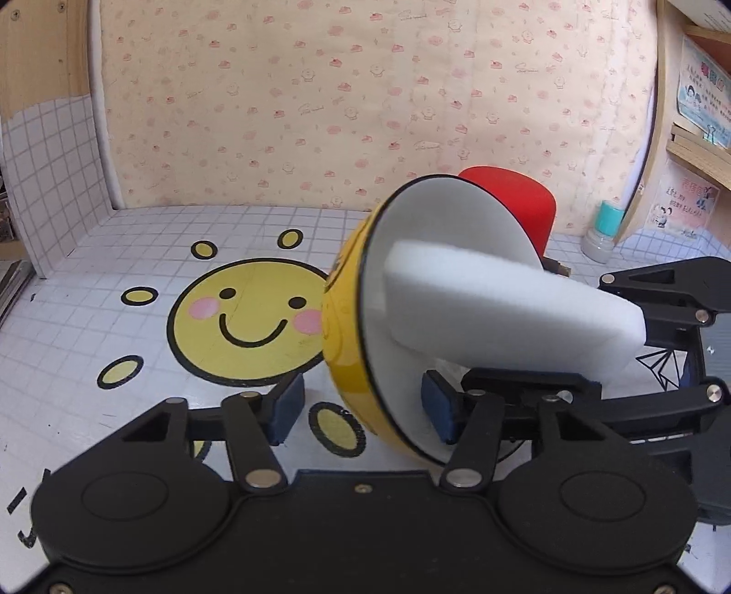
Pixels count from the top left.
Less than 30 inches from the camera: is that where point (303, 217) is?
Yes.

Which is further off, point (506, 193) or point (513, 132)?
Point (513, 132).

Tell me how far it is between point (219, 308) and point (513, 132). Use inches. Spell it out.
Eleven inches.

How much distance lies between point (144, 157) and point (303, 217), point to point? Use inches. Spell it out.
Eight inches.

Estimate depth: point (219, 308). Use inches. Spell it out.
Eight inches.

Depth to point (423, 162), please. Use inches. Spell it out.
Twelve inches.

What's the z-distance of point (144, 157) from the camera? Use inches. Spell it out.
Eleven inches.

